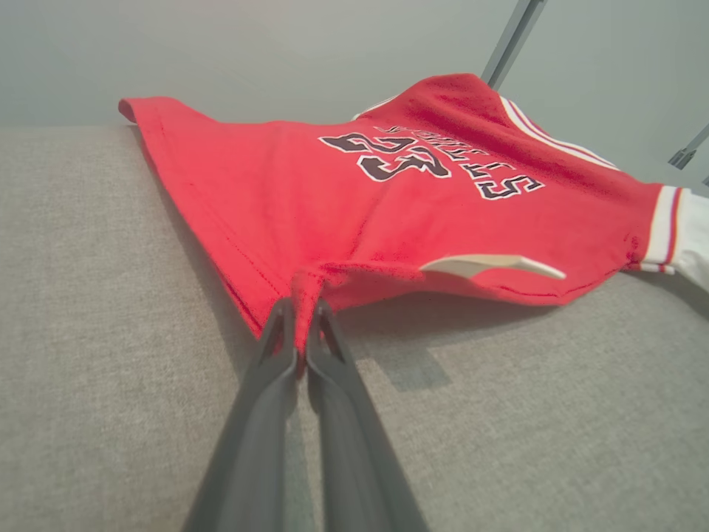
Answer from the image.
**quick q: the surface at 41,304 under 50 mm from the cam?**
nope

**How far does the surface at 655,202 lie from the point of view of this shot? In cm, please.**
26.9 cm

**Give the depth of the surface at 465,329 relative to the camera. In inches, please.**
7.0 in

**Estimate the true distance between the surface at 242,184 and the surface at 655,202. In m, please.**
0.274 m

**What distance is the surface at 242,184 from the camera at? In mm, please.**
194 mm

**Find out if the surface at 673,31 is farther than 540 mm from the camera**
yep

